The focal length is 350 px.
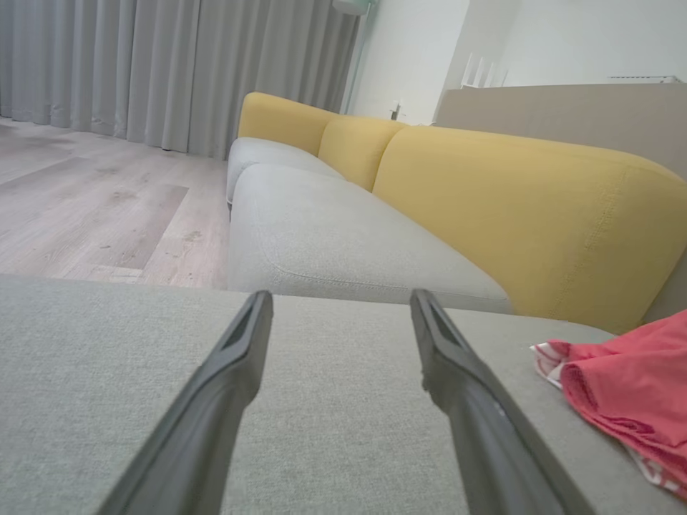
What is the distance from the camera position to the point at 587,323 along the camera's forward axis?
0.737 m

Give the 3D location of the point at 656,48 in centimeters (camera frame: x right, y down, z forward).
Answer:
(102.3, -68.4, 112.3)

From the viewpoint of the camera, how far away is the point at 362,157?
1.770m

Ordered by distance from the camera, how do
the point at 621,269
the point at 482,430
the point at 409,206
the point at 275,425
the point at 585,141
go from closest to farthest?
the point at 482,430 → the point at 275,425 → the point at 621,269 → the point at 585,141 → the point at 409,206

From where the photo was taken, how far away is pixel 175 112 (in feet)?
9.901

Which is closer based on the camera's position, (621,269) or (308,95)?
(621,269)

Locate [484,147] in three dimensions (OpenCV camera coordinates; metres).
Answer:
(0.404, -0.314, 1.013)

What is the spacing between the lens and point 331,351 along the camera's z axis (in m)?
0.302

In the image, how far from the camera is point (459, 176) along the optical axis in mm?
1064

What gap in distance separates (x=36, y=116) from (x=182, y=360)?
11.923 feet

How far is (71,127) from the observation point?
286.1 cm

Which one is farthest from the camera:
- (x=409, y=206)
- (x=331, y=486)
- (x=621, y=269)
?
(x=409, y=206)

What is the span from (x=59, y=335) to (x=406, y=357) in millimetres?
278

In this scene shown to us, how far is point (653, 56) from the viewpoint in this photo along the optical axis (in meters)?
1.130

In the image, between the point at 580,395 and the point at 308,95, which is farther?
the point at 308,95

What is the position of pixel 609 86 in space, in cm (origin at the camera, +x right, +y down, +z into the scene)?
(75.7, -48.7, 99.4)

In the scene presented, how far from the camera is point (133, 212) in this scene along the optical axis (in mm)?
1518

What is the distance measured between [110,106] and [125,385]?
138.13 inches

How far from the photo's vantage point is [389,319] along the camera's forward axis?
1.302 feet

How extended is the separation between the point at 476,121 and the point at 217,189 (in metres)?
1.552

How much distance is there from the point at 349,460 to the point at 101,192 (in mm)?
1910

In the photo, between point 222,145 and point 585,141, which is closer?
point 585,141

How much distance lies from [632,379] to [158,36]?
3.569 m
